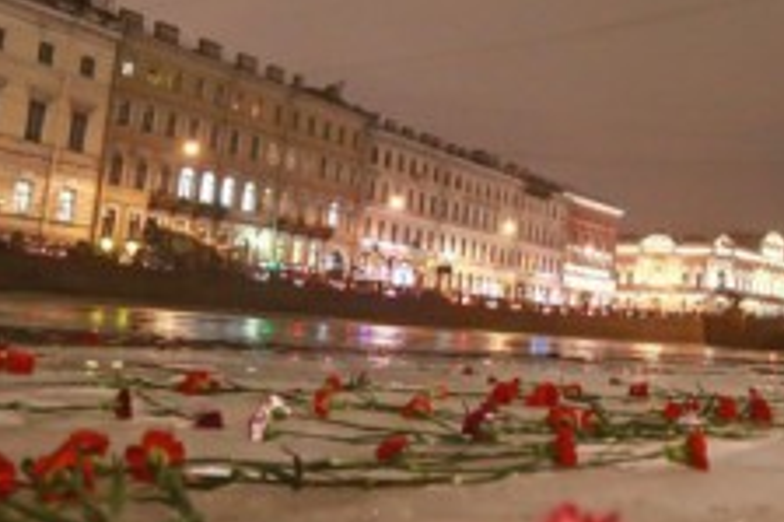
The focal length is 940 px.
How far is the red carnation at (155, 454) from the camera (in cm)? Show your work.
Edges: (123, 454), (186, 454)
True span ≈ 10.9 cm
Span in pixels = 186 - 123 = 63 px
Distance from the camera = focal length × true span / span in pixels = 940 × 10.9 / 63 = 162.6 cm
